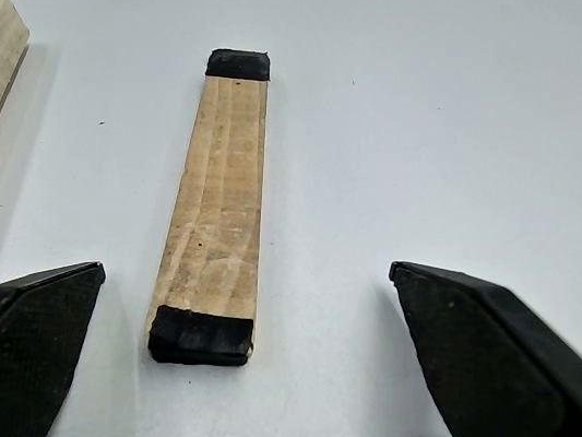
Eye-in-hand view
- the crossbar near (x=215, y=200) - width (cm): 2.7
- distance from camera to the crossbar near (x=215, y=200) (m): 0.107
